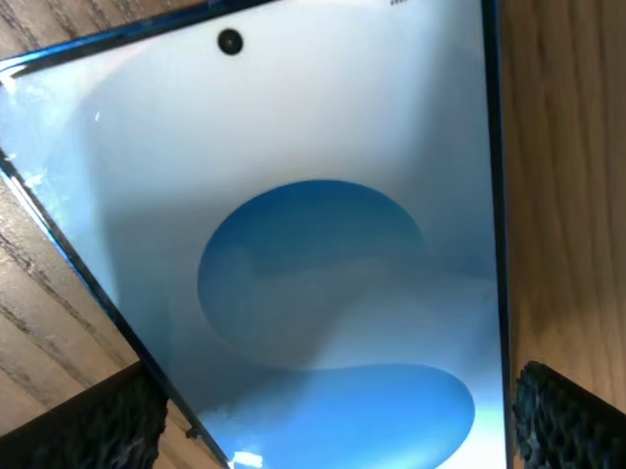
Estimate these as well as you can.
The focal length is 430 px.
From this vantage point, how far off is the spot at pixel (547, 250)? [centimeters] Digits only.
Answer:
9.3
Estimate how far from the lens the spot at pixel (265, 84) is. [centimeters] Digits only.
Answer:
6.3
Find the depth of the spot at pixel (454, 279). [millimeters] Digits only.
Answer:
83
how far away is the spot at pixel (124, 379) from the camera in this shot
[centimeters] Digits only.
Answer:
8.3
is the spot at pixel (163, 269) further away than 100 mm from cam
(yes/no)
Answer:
no
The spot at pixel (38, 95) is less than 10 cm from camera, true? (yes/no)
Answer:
yes
